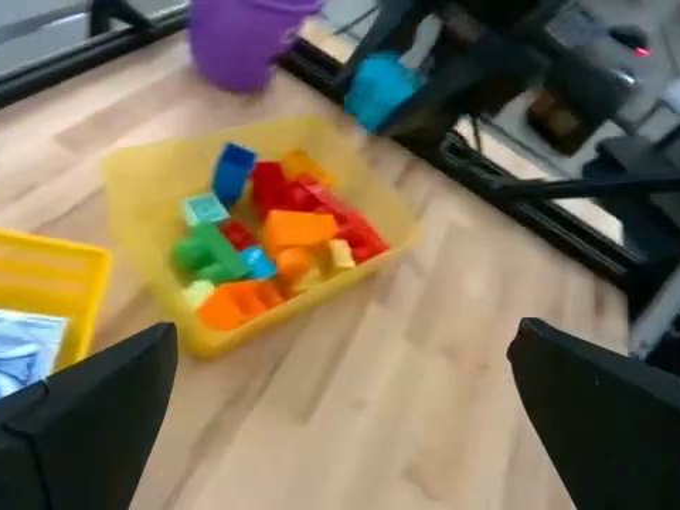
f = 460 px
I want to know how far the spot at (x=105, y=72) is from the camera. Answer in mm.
About 506 millimeters.
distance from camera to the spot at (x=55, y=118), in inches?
I'd say 17.3 inches.
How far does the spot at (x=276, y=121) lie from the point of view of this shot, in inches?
Looks like 19.0 inches.
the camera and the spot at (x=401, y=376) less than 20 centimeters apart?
No.
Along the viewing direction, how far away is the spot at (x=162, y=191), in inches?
The spot at (x=162, y=191) sits about 17.1 inches away.
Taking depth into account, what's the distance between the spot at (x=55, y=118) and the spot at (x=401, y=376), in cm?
Estimated: 42.4 centimeters.
